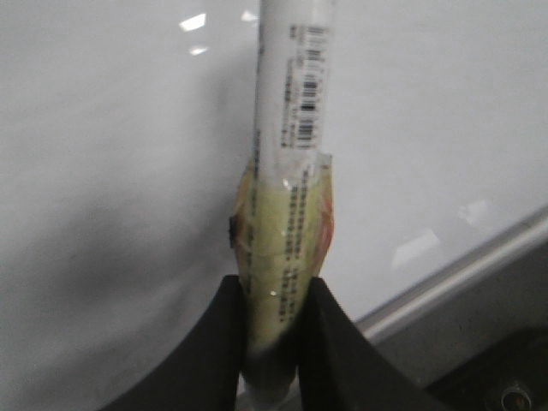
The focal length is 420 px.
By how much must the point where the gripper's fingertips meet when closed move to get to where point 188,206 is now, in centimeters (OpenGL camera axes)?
(-3.0, 2.7, -3.3)

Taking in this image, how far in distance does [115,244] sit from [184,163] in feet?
0.125

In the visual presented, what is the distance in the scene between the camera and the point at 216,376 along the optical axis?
70mm

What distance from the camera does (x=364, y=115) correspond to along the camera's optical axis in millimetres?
157

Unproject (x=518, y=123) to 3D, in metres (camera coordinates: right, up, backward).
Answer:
(0.105, 0.028, -0.183)

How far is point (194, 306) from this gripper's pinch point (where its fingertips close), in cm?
6.4

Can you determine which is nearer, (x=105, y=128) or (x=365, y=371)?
(x=365, y=371)

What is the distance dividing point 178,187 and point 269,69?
2.81 inches

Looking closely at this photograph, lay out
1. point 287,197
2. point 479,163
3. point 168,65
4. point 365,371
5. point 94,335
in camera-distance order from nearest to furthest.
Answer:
point 365,371 < point 287,197 < point 168,65 < point 94,335 < point 479,163

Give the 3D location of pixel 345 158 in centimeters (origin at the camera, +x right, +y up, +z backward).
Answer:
(2.7, 1.1, -16.3)

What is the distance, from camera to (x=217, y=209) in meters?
0.153

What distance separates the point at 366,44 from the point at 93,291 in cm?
13.0

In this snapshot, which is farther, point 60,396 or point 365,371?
point 60,396

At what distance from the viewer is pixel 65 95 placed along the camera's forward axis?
12.3 centimetres

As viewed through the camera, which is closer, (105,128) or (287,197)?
(287,197)

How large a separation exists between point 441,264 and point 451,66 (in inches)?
3.81

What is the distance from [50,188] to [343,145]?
0.333 feet

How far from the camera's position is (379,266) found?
0.196 metres

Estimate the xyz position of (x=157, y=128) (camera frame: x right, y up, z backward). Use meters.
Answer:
(-0.037, 0.019, -0.135)

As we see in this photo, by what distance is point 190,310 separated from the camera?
171 mm

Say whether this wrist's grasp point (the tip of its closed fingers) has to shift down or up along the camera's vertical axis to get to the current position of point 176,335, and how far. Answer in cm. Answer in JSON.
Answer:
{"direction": "down", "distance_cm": 2.7}

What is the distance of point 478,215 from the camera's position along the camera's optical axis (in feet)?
0.662

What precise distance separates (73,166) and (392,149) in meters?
0.115

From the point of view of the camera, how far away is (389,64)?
0.150 meters

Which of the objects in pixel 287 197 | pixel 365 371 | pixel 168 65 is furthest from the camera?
pixel 168 65

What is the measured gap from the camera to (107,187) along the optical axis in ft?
0.453

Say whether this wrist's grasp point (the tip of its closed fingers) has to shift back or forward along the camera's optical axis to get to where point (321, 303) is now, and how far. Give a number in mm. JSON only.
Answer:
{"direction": "back", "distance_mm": 19}
